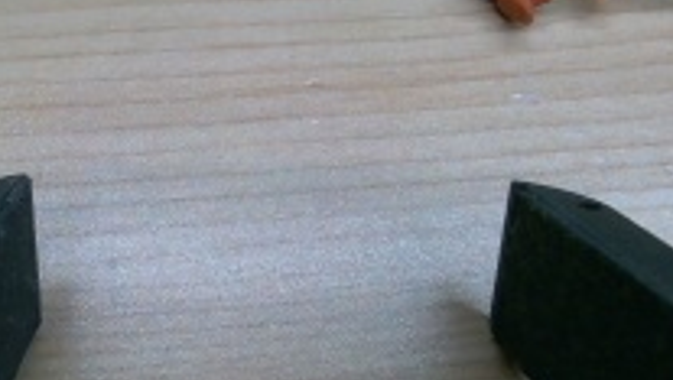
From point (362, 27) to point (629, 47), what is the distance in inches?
1.97

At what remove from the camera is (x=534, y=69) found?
138 millimetres

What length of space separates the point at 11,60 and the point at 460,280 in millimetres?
86

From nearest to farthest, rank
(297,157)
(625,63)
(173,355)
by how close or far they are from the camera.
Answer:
1. (173,355)
2. (297,157)
3. (625,63)

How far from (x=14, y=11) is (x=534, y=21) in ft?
0.327

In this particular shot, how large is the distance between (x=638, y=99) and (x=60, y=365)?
0.110 meters

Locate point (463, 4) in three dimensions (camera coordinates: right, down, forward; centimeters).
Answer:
(2.4, -3.6, 14.4)

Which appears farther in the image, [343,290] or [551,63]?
[551,63]

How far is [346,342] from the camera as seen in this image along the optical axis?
0.106 m

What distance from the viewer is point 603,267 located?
78 mm

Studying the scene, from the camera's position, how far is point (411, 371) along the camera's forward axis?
0.105m

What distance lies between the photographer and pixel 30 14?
0.411 feet

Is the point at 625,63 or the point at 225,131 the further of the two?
the point at 625,63

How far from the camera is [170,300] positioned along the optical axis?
104mm

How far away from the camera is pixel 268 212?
0.114m

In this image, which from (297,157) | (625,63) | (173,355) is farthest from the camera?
(625,63)

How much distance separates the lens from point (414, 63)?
134 mm

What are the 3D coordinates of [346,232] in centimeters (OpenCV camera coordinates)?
(0.1, 0.7, 11.5)

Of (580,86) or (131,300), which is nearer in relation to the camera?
(131,300)

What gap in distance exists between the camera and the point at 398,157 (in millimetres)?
123

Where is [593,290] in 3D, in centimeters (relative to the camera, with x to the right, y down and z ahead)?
(2.6, 1.0, 7.9)
